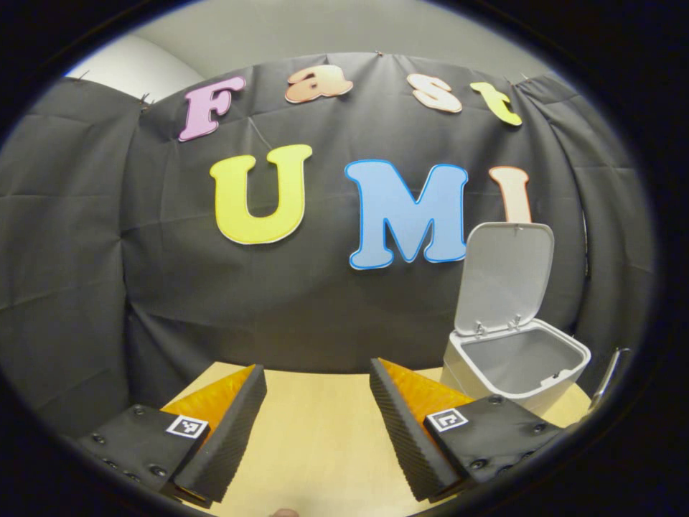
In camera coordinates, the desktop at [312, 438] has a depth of 37.2 cm.
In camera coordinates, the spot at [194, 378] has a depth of 68.8 cm.
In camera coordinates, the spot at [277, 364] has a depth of 68.1 cm.
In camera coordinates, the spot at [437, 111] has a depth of 64.4 cm.
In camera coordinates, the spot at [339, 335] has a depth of 67.5 cm.
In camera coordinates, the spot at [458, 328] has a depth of 36.6 cm.
